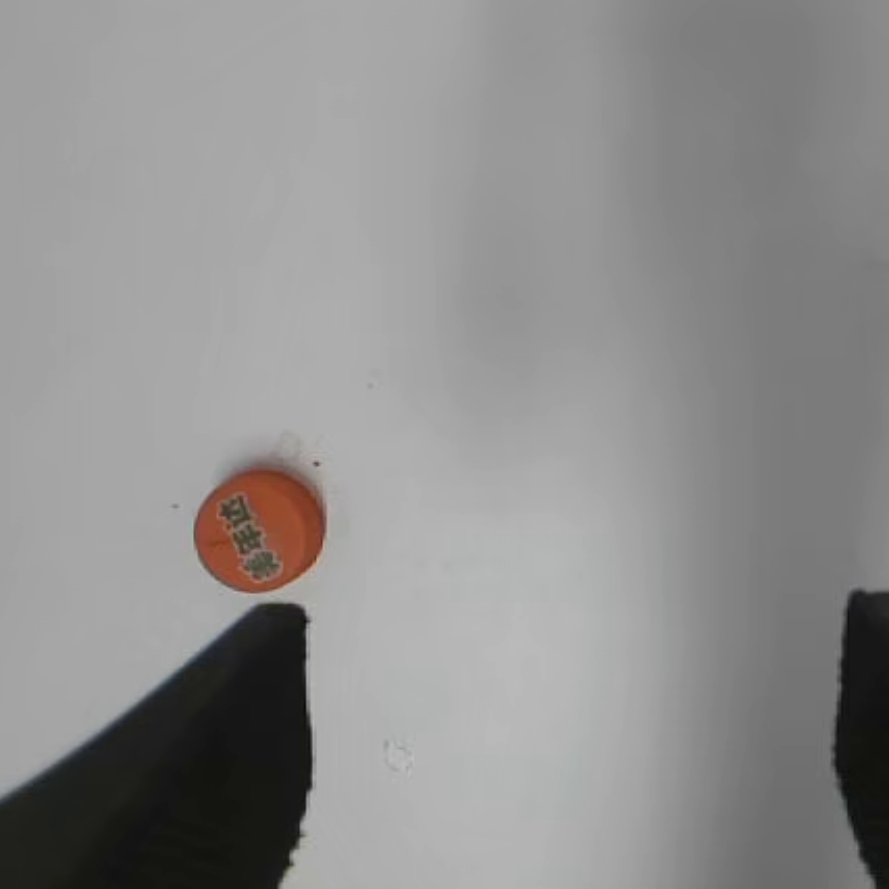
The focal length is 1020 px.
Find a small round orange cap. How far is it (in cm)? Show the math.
Position in the image: (261, 521)
Endpoints: (214, 576), (305, 485)
Size in pixels = √((305 − 214)² + (576 − 485)²) = 129 px
Actual size ≈ 3.1 cm
Depth = focal length × actual size ÷ size in pixels = 1020 × 3.1 ÷ 129 = 24.5 cm
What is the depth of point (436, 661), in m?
0.26
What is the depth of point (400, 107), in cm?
24.2
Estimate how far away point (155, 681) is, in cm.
26.6
